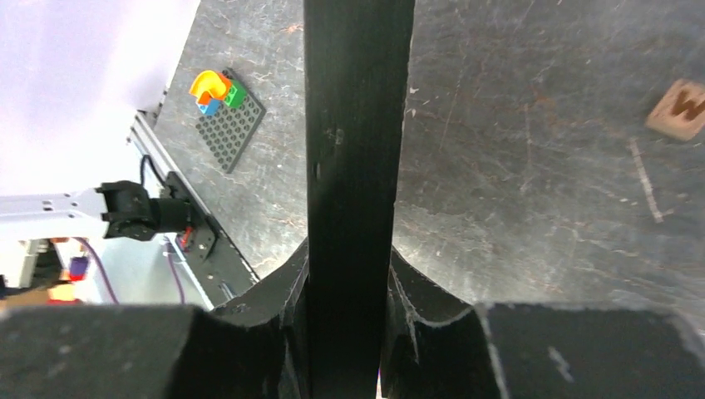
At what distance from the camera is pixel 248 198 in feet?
1.867

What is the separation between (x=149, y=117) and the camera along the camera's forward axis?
31.41 inches

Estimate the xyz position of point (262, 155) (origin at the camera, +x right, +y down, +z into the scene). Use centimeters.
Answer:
(-13.6, -6.9, 55.3)

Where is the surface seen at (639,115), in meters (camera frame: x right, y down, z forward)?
(0.233, -0.068, 0.287)

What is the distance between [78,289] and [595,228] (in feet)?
3.906

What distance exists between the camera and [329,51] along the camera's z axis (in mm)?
80

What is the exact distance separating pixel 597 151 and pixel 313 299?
1.008 feet

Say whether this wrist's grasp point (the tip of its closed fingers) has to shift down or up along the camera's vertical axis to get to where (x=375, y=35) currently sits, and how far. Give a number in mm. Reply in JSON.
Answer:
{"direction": "up", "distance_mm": 53}

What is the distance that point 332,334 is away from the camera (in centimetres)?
10.5

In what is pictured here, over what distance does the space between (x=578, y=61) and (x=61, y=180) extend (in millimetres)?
977

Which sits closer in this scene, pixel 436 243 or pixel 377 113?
pixel 377 113

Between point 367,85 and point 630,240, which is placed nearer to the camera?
point 367,85

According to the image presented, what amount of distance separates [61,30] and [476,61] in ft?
2.329

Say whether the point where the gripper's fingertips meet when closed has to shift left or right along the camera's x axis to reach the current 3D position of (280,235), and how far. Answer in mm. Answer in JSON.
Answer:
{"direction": "left", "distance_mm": 101}

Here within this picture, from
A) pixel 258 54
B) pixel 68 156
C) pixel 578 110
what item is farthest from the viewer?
pixel 68 156

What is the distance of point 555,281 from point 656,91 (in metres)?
0.173

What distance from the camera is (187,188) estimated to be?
2.198ft

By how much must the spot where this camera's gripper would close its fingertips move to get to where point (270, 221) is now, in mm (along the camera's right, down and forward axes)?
(-119, 14, 389)

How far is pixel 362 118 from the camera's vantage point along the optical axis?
84 millimetres

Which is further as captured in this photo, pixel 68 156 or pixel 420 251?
pixel 68 156

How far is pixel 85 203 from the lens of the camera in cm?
51.8

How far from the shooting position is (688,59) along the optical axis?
0.272 m

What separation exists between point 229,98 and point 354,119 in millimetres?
526

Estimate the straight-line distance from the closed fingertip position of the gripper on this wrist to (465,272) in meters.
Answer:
0.255

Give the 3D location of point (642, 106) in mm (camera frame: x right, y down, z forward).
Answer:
(235, -76, 287)

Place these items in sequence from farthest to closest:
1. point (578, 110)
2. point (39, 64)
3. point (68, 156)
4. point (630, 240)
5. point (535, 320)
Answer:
point (68, 156)
point (39, 64)
point (578, 110)
point (630, 240)
point (535, 320)

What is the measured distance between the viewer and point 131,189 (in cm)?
56.6
